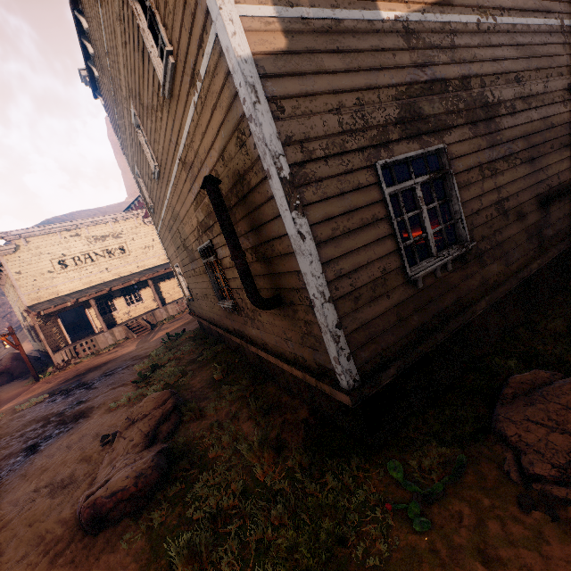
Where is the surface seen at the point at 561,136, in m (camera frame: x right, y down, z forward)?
(5.49, -2.95, 5.68)

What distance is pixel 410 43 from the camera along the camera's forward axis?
3738 millimetres

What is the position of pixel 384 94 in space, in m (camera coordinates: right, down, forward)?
(1.22, -2.37, 3.54)

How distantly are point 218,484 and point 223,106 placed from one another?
4.87 meters

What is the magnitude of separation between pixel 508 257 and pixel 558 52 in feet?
14.9

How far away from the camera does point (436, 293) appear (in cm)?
392

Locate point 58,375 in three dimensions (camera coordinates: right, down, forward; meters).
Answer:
(-12.54, 4.95, 15.77)

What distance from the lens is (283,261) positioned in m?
3.47

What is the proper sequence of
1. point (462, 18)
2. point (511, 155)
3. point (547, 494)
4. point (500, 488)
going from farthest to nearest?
point (511, 155), point (462, 18), point (500, 488), point (547, 494)

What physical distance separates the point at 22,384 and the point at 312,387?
2025 centimetres

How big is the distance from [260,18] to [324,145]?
1322mm

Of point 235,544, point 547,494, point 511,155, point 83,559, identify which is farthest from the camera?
point 511,155

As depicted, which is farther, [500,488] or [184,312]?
[184,312]

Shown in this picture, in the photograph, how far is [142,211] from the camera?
23.5 m

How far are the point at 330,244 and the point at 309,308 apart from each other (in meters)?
0.78

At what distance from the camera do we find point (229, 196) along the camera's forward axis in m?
4.14

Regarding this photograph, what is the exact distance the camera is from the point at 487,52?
4.54 metres

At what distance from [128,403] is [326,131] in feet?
27.2

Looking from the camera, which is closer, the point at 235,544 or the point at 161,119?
the point at 235,544

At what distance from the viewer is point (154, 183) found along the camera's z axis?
8.98m

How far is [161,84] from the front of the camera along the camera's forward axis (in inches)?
176

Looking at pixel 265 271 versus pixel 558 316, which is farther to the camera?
pixel 558 316

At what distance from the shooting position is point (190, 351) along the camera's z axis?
11.0 m
